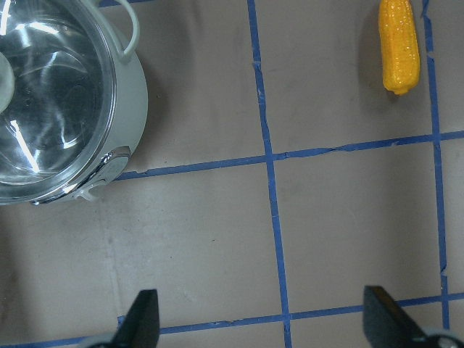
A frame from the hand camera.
1. What about the lid, within 20 centimetres of the jaw tips? (Y/N)
N
